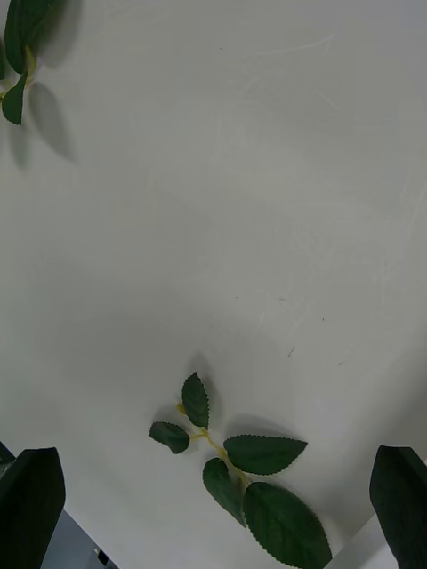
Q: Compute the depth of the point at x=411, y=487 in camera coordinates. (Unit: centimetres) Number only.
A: 8.2
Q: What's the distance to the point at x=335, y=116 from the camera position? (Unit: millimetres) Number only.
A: 174
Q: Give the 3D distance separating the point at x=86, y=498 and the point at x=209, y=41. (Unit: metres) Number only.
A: 0.422
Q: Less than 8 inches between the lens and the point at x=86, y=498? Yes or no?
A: No.
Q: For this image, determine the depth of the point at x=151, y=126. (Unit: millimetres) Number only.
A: 229
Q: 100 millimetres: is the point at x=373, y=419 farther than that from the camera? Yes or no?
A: Yes.
